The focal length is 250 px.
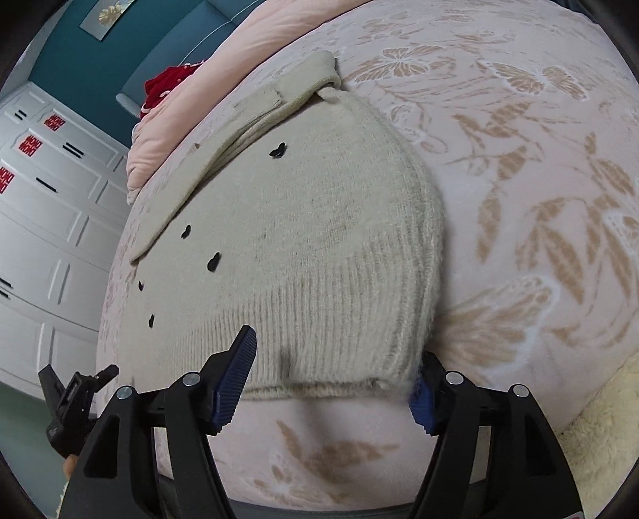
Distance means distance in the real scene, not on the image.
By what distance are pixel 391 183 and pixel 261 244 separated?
0.344 ft

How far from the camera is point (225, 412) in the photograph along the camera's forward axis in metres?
0.07

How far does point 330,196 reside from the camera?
163 mm

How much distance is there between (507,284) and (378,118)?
0.506ft

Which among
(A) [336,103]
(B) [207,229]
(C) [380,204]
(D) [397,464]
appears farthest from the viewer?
(B) [207,229]

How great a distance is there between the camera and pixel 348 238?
140 millimetres

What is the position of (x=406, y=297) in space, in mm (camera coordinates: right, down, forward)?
(38, 13, 105)

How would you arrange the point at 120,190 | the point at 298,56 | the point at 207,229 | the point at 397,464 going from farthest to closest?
the point at 120,190, the point at 298,56, the point at 207,229, the point at 397,464

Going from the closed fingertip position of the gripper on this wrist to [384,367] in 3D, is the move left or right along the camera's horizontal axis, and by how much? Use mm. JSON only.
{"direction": "right", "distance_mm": 26}

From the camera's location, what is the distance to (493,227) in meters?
0.10

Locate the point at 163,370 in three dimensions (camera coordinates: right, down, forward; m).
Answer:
(-0.167, 0.108, 0.205)

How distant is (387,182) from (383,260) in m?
0.05

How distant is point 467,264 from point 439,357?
0.154ft

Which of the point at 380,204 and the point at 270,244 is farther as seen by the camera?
the point at 270,244

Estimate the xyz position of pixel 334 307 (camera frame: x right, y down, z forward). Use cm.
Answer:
(0.7, 2.1, 12.8)

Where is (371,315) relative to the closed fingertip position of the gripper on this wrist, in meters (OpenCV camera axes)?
(0.022, -0.014, -0.016)

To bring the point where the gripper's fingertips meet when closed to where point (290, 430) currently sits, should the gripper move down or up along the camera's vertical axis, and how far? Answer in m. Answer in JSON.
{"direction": "down", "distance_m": 0.061}

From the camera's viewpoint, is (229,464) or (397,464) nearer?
(397,464)

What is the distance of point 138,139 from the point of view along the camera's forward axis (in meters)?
0.81

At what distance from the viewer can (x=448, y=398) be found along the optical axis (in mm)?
67

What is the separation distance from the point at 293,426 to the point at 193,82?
1.09m

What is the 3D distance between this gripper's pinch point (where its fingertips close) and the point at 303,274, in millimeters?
39

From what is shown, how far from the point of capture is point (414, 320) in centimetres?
9.9

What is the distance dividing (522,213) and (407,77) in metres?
0.20

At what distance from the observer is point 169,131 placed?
73.9 cm

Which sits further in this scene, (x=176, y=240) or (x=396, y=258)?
(x=176, y=240)

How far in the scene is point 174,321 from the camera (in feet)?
0.73
